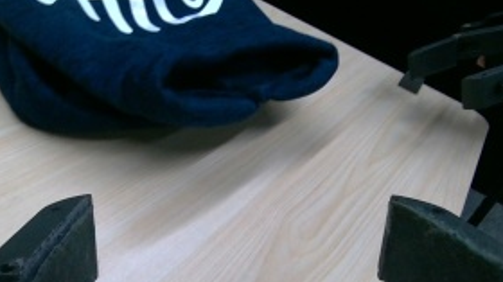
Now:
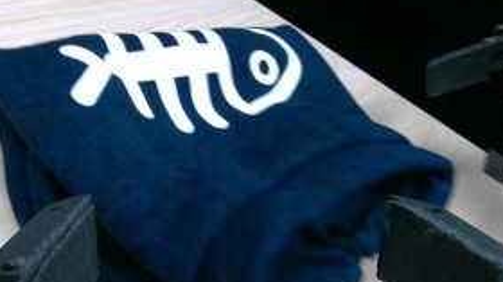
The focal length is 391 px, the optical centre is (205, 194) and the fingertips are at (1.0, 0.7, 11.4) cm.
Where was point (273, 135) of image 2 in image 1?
[192, 30]
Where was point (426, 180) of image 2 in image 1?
[317, 61]
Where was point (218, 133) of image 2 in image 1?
[151, 35]
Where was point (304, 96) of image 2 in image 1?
[223, 14]
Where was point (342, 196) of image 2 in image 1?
[233, 52]
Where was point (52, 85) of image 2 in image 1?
out of view
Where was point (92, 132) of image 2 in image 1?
[51, 17]
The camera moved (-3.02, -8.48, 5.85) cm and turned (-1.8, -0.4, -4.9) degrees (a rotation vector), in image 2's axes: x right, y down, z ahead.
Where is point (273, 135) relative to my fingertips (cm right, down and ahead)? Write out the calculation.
Same point in image 1: (192, 30)
Lens distortion: small
With the camera's turn undone = (192, 30) rotated by (1.8, 0.4, 4.9) degrees = (209, 15)
Parallax in y = 15 − 135 = -120 px
Pixels from centre = 15 − 194 = -179 px
Depth = (focal length × move down − pixels from centre × move ahead) / parallax = (391 × (-8.48) − (-179) × 5.85) / (-120) = (-3315.68 − (-1047.15)) / (-120) = -2268.53 / (-120) = 18.9 cm
Right of the camera = (x − centre x) × depth / focal length = (273 − 205) × 18.9 / 391 = 3.3 cm
Down from the camera = (y − centre y) × depth / focal length = (135 − 194) × 18.9 / 391 = -2.9 cm
Offset = (right, down, depth) − fingertips = (3.3, -2.9, 18.9) − (1.0, 0.7, 11.4) = (2.3, -3.6, 7.5) cm
Between the fingers? no
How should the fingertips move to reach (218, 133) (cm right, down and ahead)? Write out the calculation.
Same point in image 1: (151, 35)
Lens distortion: small
With the camera's turn undone = (151, 35) rotated by (1.8, 0.4, 4.9) degrees = (168, 17)
Parallax in y = 17 − 133 = -116 px
Pixels from centre = 17 − 194 = -177 px
Depth = (focal length × move down − pixels from centre × move ahead) / parallax = (391 × (-8.48) − (-177) × 5.85) / (-116) = (-3315.68 − (-1035.45)) / (-116) = -2280.23 / (-116) = 19.7 cm
Right of the camera = (x − centre x) × depth / focal length = (218 − 205) × 19.7 / 391 = 0.7 cm
Down from the camera = (y − centre y) × depth / focal length = (133 − 194) × 19.7 / 391 = -3.1 cm
Offset = (right, down, depth) − fingertips = (0.7, -3.1, 19.7) − (1.0, 0.7, 11.4) = (-0.3, -3.8, 8.3) cm
Between the fingers? no
